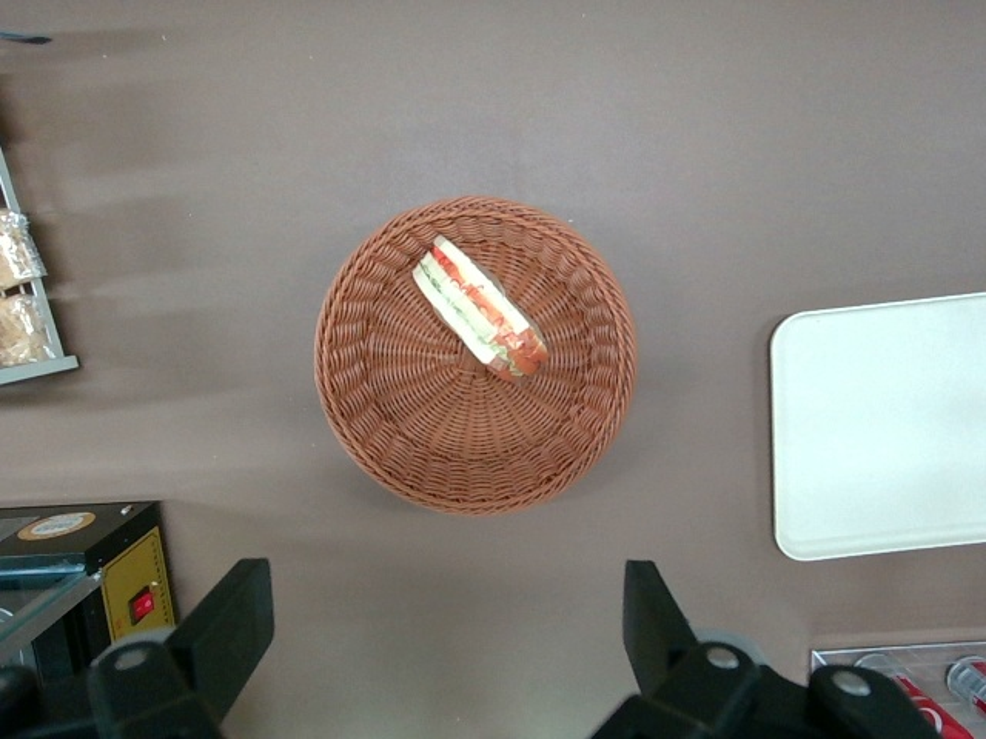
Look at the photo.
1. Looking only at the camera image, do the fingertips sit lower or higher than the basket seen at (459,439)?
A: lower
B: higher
A
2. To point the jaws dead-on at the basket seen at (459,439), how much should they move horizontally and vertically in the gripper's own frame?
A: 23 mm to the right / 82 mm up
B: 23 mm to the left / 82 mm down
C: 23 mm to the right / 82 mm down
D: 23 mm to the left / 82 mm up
B
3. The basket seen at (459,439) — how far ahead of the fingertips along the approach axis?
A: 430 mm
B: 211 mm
A
